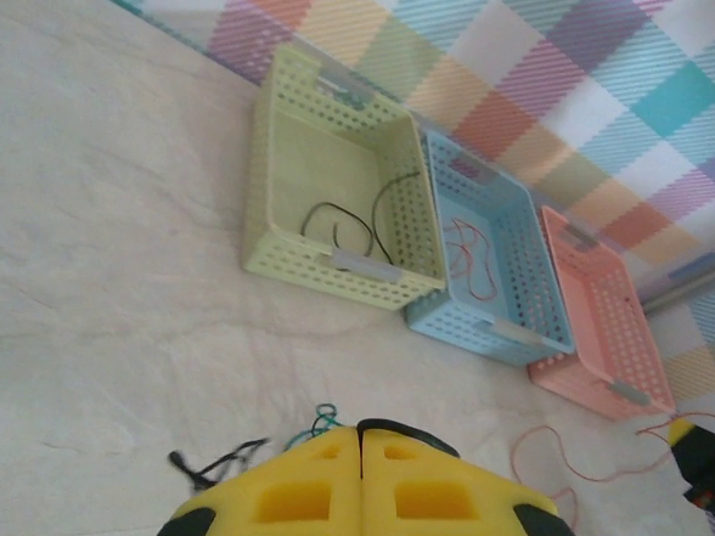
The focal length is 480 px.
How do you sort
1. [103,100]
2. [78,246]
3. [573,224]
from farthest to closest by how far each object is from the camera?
[573,224]
[103,100]
[78,246]

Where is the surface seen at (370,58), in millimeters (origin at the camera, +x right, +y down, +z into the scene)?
(17, -277, 634)

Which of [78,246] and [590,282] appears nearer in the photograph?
[78,246]

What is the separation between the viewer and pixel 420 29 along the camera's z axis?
603 mm

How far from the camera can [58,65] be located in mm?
471

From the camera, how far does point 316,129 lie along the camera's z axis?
65.5cm

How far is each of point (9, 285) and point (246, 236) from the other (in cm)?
19.7

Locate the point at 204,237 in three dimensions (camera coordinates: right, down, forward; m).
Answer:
(-0.148, -0.029, 0.463)

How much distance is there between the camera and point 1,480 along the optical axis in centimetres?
28.7

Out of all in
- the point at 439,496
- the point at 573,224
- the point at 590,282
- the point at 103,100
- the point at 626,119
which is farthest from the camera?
the point at 590,282

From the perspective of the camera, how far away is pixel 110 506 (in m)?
0.310

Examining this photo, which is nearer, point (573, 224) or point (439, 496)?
point (439, 496)

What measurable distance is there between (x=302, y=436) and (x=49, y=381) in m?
0.199

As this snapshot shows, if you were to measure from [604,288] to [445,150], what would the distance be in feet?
1.298

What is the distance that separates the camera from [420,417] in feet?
1.632

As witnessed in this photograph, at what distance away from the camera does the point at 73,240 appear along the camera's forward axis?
38.9cm

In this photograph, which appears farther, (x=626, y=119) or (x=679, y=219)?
(x=679, y=219)

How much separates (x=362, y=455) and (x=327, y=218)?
1.651 feet

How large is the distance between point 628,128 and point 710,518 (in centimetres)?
62.6

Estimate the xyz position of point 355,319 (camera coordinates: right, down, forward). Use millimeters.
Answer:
(-2, 55, 519)

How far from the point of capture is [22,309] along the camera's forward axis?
0.341 m

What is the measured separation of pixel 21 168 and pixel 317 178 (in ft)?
1.023

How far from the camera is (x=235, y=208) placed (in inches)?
19.83
